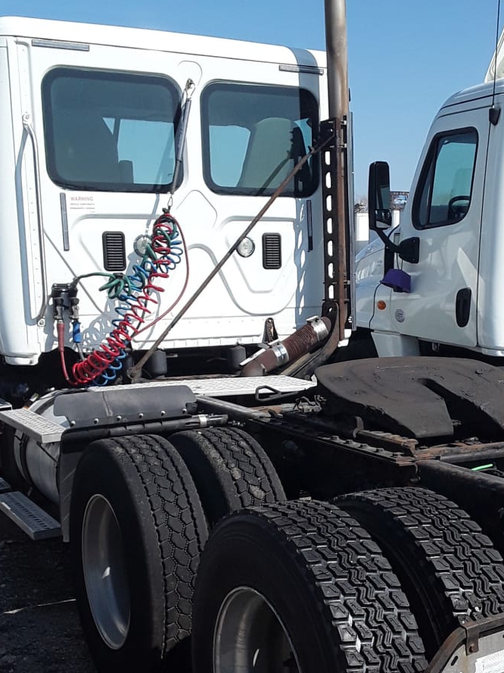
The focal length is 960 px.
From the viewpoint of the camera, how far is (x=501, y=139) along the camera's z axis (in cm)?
639

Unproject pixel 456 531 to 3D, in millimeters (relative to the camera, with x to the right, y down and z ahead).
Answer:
(570, 542, 2624)

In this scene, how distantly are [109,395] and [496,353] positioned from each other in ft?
9.26

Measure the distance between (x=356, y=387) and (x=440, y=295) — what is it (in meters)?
3.32

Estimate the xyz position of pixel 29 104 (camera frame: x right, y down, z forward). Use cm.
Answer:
(-125, -130, 566)

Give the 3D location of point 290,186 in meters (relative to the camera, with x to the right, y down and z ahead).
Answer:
(0.25, -0.96, 6.31)

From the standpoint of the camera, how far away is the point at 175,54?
5969mm

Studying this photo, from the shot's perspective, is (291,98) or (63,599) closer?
(63,599)

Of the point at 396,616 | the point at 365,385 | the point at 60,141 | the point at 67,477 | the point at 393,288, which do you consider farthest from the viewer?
the point at 393,288

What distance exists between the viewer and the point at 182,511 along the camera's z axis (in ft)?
12.2

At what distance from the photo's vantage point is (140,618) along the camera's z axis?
3635mm

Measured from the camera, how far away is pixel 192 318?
611 cm

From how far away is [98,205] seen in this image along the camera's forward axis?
19.0 ft

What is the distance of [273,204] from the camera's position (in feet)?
20.6

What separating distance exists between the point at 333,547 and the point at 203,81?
409cm

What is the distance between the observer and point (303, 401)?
4586mm

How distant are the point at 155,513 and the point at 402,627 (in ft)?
5.00

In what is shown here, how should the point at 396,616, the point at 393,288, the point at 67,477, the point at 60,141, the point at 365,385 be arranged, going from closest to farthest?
the point at 396,616 < the point at 365,385 < the point at 67,477 < the point at 60,141 < the point at 393,288

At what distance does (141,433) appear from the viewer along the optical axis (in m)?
4.45

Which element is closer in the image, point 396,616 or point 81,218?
point 396,616

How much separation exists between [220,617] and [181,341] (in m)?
3.31

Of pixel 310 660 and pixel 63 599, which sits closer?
pixel 310 660

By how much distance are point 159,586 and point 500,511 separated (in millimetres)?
1442
